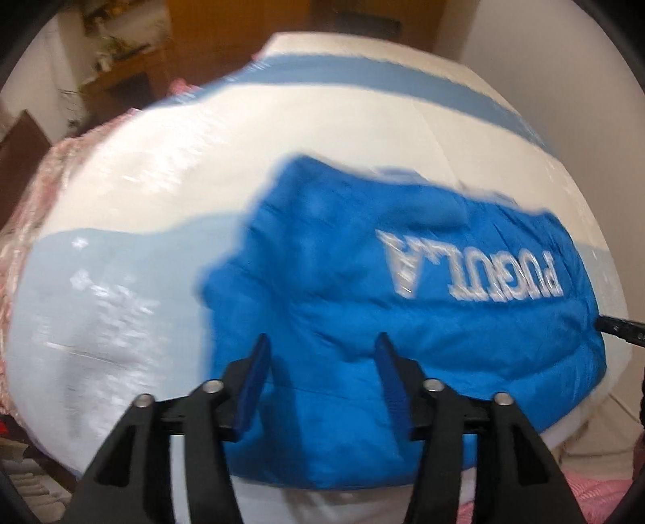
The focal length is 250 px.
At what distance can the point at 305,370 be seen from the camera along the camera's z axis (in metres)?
0.16

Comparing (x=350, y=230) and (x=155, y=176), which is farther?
(x=155, y=176)

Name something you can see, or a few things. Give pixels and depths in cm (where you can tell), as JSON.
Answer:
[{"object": "white wall", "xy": [564, 61]}, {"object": "bed", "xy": [141, 194], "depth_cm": 25.2}, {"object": "bright blue padded jacket", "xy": [403, 323], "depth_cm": 17.1}]

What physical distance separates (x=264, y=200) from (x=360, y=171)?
5.80 inches

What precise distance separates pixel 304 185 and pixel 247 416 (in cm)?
18.9

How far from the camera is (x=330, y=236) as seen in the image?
194 mm

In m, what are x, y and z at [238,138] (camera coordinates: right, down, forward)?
(-0.120, -0.192, 0.300)

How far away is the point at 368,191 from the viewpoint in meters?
0.21

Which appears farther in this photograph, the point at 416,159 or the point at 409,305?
the point at 416,159

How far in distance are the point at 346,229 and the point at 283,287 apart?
0.07m

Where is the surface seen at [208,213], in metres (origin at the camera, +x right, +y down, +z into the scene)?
(-0.123, -0.065, 0.243)

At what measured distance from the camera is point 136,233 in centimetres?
22.8

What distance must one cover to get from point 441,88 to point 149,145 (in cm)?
71.6

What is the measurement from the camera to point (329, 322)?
0.17 m

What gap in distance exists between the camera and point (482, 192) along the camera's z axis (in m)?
0.30

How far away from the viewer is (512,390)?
153mm

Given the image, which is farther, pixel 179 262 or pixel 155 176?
pixel 155 176

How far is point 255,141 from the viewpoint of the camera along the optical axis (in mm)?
299
